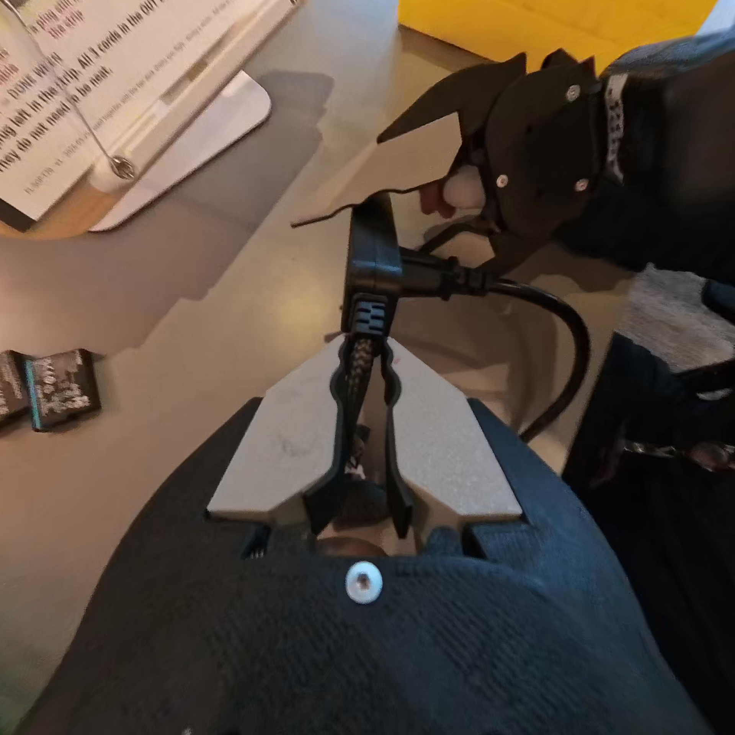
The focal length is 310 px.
(1) If I'm looking through this camera, how far away is the spot at (286,416)?
Solution: Somewhere near 8.8 centimeters.
(2) Please report how much more distance separates the camera from the spot at (210,425) than from the spot at (730,114).
Solution: Around 16.6 centimeters, I think.
(3) How far do you reckon the spot at (301,189) is from the spot at (730,114)?
Solution: Somewhere around 29.1 centimeters.
(4) How far apart are the spot at (425,255) and the spot at (286,416) in real space, point to point?
Solution: Roughly 11.8 centimeters.
(5) distance the spot at (242,389) and the spot at (210,425)
Solution: I'd say 3.7 centimeters.
